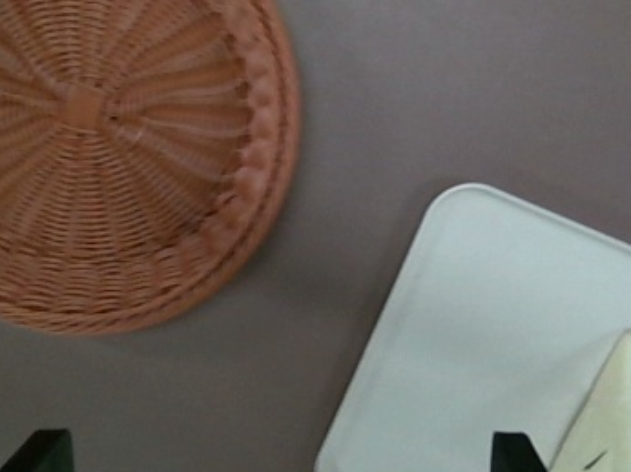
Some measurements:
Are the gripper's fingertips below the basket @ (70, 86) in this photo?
Yes.
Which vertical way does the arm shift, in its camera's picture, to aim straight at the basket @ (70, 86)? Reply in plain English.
It has to go up to point at the basket.
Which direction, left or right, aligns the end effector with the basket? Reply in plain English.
Left, as far as I can tell.
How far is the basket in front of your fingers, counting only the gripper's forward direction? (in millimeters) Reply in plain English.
The basket is 332 mm ahead.
